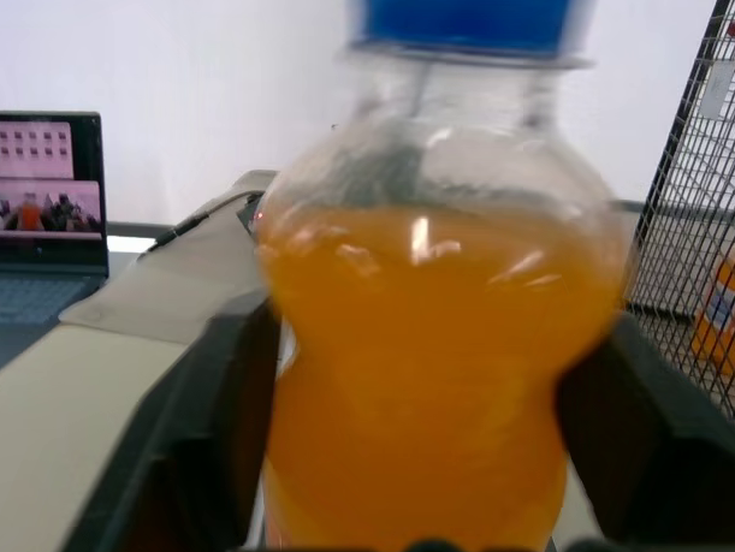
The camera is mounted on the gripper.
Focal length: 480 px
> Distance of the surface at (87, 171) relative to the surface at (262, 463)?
Looks like 66.5 centimeters.
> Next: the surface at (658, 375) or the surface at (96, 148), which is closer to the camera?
That would be the surface at (658, 375).
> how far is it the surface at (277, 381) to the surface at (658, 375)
The distance is about 6.0 centimeters.
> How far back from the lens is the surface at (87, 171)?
62.0 centimeters from the camera.
